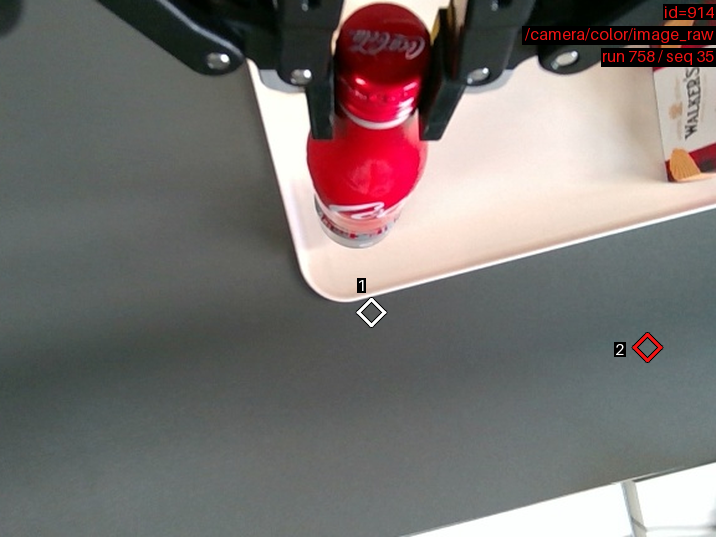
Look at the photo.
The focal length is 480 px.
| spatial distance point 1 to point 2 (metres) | 0.225 |
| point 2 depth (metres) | 0.384 |
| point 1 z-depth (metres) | 0.371 |
